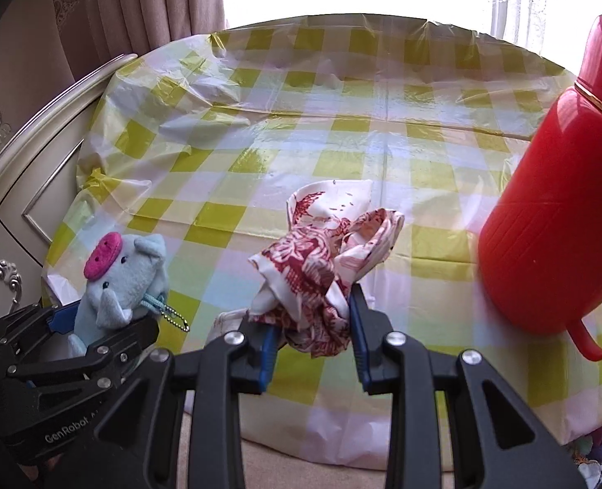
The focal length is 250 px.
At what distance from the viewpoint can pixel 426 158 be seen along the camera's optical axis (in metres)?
0.276

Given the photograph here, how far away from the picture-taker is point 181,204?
288mm

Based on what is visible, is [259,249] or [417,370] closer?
[417,370]

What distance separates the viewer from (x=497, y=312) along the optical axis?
15.5 centimetres

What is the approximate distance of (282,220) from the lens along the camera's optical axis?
0.247m

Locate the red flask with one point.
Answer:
(560, 216)

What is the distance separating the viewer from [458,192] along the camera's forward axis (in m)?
0.235

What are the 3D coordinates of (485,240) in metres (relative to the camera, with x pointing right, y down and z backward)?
(0.154, -0.001, -0.171)

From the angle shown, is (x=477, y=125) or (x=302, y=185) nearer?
(x=302, y=185)

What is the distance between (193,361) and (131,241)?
0.100 metres

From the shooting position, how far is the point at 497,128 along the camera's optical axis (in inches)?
11.33

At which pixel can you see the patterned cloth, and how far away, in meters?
(321, 267), 0.091 meters

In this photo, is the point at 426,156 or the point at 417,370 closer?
the point at 417,370

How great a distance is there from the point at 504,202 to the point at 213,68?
537mm

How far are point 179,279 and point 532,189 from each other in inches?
11.44

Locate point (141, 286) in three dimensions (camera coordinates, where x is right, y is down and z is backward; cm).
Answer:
(-9.0, 2.5, -12.1)

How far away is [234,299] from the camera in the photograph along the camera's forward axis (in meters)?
0.203

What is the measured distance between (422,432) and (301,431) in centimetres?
12.5

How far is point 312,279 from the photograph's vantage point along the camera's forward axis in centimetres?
9.1
